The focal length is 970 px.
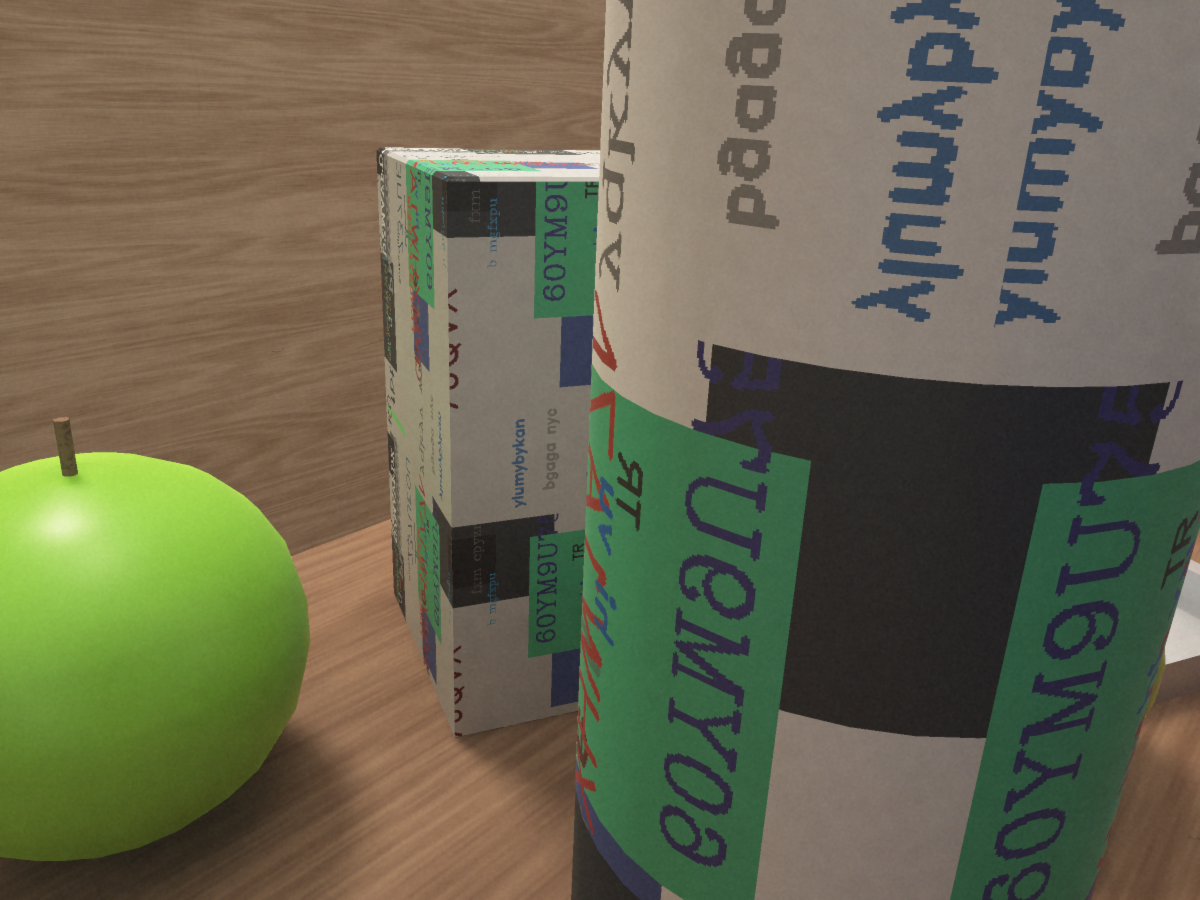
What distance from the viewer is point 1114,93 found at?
0.077 metres

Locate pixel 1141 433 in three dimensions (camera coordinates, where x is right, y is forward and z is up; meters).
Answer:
(0.051, 0.090, 0.002)

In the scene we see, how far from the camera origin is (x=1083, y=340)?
0.085 m

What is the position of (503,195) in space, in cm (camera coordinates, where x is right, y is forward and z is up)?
(-1.8, 17.7, 4.7)

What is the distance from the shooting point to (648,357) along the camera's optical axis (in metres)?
0.103

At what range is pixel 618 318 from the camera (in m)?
0.108

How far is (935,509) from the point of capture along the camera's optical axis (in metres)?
0.091

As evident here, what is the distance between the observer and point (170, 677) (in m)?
0.155

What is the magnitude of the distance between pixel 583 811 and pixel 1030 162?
0.336ft

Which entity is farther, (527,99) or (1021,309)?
(527,99)

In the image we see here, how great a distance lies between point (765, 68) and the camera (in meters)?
0.085

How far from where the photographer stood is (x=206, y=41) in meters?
0.538

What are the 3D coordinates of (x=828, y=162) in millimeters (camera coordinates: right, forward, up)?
(20, 84, 25)

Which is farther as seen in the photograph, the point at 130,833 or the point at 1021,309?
the point at 130,833

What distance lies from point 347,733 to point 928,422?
0.168m

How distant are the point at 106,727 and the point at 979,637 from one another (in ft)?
0.422

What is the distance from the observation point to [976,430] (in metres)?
0.088

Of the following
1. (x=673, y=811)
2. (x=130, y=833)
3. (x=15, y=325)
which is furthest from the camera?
(x=15, y=325)

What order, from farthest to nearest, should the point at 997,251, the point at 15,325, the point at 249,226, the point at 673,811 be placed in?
1. the point at 249,226
2. the point at 15,325
3. the point at 673,811
4. the point at 997,251

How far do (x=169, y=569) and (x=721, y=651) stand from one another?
0.100 meters

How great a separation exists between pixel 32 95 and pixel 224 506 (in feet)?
1.358

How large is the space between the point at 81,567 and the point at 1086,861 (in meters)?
0.148

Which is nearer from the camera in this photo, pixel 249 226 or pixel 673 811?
pixel 673 811
